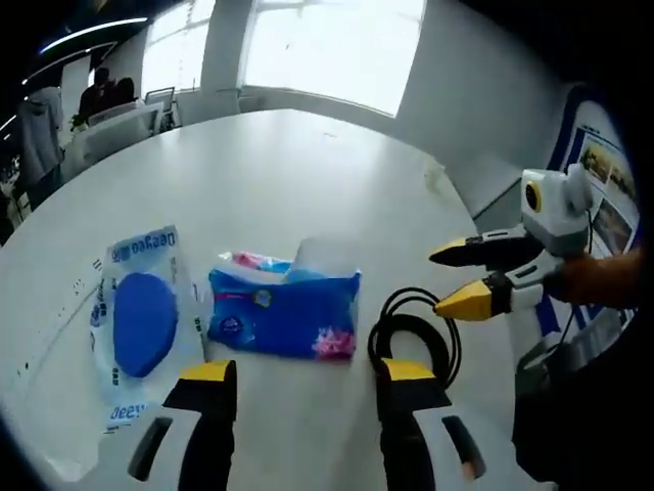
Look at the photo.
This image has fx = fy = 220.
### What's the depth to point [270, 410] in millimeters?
Its depth is about 141 mm.

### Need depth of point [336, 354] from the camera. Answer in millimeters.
Looks like 178 mm.

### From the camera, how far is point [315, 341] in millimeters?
178 mm or so.

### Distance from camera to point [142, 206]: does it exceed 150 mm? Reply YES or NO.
YES

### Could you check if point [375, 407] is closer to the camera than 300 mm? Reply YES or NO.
YES

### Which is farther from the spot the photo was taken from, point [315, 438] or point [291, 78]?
Looks like point [291, 78].

